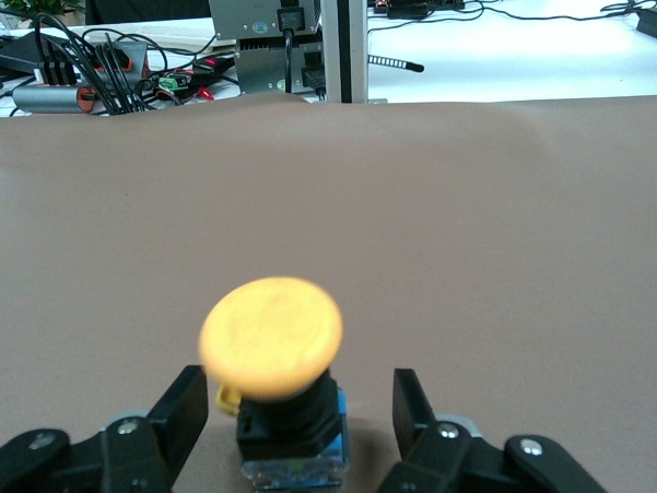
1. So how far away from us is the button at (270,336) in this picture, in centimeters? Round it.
Somewhere near 11cm.
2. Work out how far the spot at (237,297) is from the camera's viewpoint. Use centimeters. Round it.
Around 12cm.
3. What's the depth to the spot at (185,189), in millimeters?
Somewhere near 330mm.
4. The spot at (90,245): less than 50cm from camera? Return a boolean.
true
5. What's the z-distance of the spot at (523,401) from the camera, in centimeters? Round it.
Approximately 17cm.
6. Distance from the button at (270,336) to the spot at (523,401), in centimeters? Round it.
It's about 12cm.
